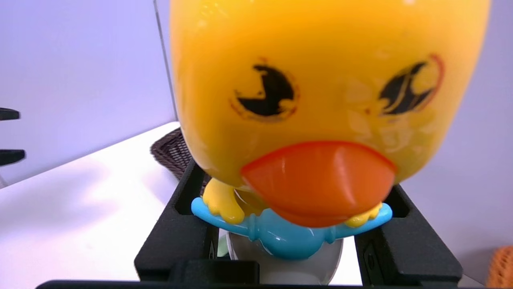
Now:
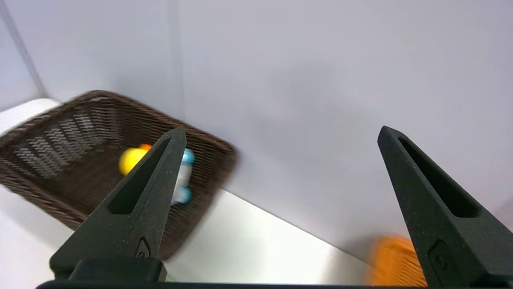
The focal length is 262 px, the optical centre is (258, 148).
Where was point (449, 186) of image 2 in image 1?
on the gripper
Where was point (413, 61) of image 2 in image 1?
out of view
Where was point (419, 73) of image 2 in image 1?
out of view
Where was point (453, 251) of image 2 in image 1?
on the gripper
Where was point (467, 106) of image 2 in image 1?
out of view
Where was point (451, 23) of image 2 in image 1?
out of view
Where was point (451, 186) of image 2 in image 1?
on the gripper
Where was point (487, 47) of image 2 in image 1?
out of view
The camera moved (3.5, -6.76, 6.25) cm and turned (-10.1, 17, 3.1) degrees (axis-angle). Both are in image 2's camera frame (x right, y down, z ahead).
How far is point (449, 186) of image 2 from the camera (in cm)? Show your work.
Match in image 1: it moves with the camera, so can't triangulate
Depth by eye ≈ 9.0 cm
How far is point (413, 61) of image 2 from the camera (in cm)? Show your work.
Match in image 1: out of view, so can't triangulate
Depth by eye ≈ 22.0 cm
